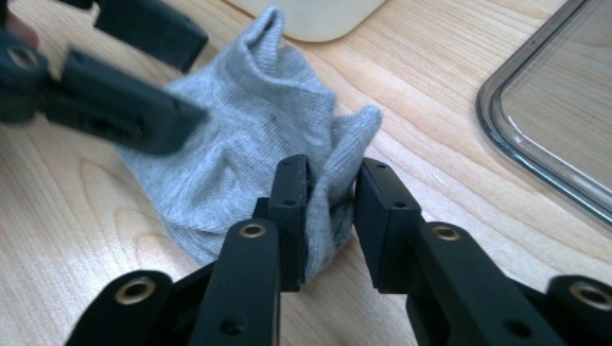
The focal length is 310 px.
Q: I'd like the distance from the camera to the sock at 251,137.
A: 0.109m
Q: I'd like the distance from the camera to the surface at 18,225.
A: 0.119m
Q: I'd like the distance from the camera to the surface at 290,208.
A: 0.071m
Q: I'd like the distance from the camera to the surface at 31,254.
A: 0.113m
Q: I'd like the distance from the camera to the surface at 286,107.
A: 0.106m
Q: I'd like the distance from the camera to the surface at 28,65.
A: 0.077m
